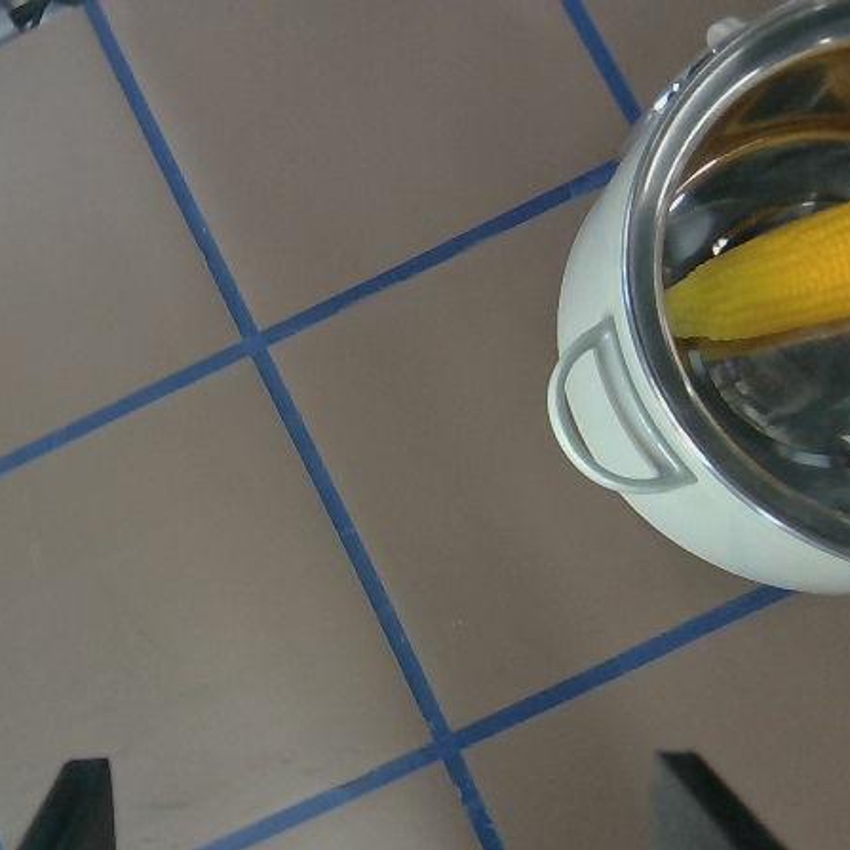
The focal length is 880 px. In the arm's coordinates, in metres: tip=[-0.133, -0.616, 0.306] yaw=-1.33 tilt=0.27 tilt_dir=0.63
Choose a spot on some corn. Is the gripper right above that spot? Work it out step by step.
Corn: pixel (830, 267)
Spot straight below the gripper: (392, 650)
Error right in the image ≈ 0.188 m
Error up in the image ≈ 0.164 m
Image right, in the arm's axes = (cos(yaw), sin(yaw)) = (cos(-1.33), sin(-1.33)) = (0.238, -0.971)
Image up, in the arm's axes = (-sin(yaw), cos(yaw)) = (0.971, 0.238)
Move = error right × image right + error up × image up = 0.188 × (0.238, -0.971) + 0.164 × (0.971, 0.238) = (0.204, -0.144) m
New position = tip + move = (-0.133, -0.616) + (0.204, -0.144) = (0.071, -0.760) m
Distance to move = √(0.204² + (-0.144)²) = 0.250 m
Lined up (within 0.02 m)? 0.250 ≥ 0.02, so no
